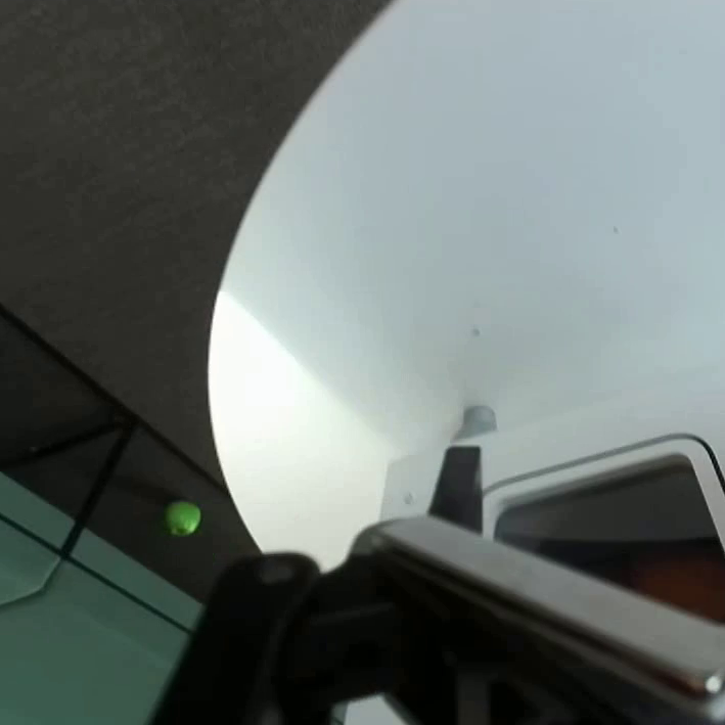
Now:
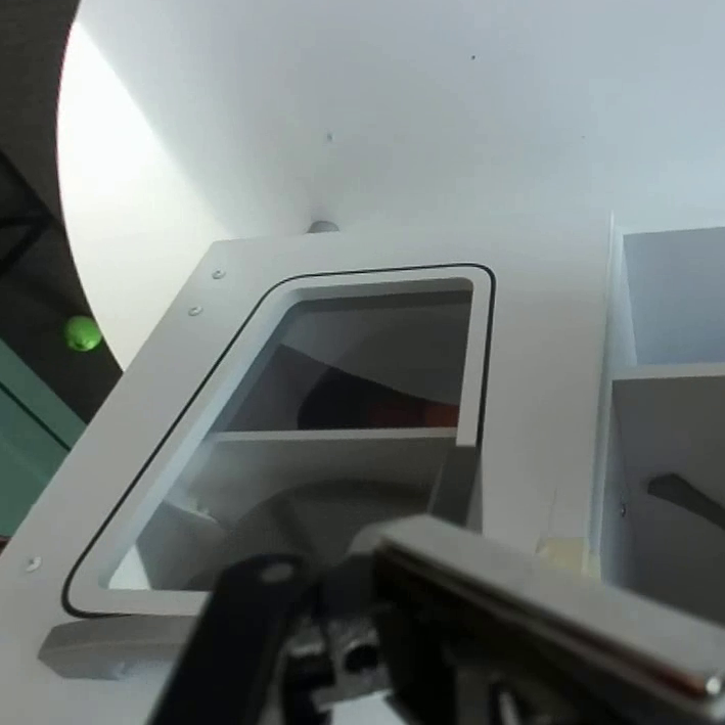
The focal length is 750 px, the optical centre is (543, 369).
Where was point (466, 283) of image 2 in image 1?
[681, 458]
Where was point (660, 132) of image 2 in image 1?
out of view
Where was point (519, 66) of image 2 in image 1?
[661, 224]
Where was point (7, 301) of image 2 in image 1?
[113, 509]
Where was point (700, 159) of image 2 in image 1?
out of view
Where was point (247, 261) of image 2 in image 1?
[436, 477]
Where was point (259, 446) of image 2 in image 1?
hidden
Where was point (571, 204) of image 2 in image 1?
out of view
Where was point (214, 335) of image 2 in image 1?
hidden
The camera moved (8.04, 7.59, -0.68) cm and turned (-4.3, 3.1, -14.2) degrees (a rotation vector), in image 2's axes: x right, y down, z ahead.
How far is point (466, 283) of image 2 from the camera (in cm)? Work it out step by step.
In image 1: (681, 458)
Lens distortion: small
Without the rotation = (681, 458) rotated by (4.3, -3.1, 14.2) degrees = (620, 427)
Shift in x = 620 - 466 = 154 px
Pixels from centre = 620 - 543 = 77 px
Depth = (focal length * move right - pixels from centre * move ahead) / shift = (750 * 8.04 - 77 * (-0.68)) / 154 = (6030 - (-52.36)) / 154 = 6082.36 / 154 = 39.5 cm
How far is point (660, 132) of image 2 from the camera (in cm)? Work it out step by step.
In image 1: out of view, so can't triangulate
Depth by eye ≈ 45.1 cm
